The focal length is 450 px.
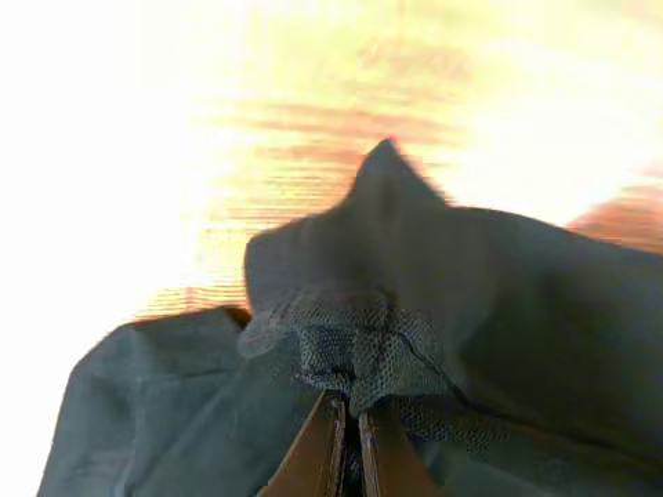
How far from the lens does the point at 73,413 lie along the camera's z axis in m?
0.192

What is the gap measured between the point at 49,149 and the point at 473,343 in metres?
0.207

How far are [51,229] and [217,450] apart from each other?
0.116 m

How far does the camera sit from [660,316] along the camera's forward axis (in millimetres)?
226

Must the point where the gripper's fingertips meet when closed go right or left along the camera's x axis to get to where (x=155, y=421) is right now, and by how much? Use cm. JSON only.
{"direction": "left", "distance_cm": 7.7}

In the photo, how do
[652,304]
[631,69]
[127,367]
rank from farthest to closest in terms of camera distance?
[631,69], [652,304], [127,367]

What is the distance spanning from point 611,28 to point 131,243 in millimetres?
296

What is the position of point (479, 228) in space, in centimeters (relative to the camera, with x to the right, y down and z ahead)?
(8.1, -1.1, 24.0)

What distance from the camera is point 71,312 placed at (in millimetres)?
198

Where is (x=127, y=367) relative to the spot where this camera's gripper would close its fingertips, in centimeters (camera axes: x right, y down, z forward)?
(-8.9, 1.6, 9.6)

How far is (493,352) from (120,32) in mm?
223

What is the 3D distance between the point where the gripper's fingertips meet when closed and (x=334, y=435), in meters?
0.025

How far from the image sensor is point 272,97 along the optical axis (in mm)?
214

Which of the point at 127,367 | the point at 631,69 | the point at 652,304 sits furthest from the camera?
the point at 631,69

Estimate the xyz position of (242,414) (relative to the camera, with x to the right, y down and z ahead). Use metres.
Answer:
(-0.038, 0.071, 0.193)

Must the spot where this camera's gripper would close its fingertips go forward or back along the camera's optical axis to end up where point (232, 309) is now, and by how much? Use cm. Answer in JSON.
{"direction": "forward", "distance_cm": 12.0}

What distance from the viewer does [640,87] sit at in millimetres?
269

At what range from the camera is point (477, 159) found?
24.3 centimetres

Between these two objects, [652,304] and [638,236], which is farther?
[638,236]

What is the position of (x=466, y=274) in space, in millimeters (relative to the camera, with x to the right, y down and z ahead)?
(69, 13, 226)

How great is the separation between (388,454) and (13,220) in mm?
193

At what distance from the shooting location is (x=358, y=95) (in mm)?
224

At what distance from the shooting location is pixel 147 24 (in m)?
0.198

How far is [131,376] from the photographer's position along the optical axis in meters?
0.190

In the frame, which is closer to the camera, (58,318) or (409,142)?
(58,318)

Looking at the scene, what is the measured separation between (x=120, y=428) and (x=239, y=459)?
5.1 cm

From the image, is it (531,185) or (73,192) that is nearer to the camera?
(73,192)
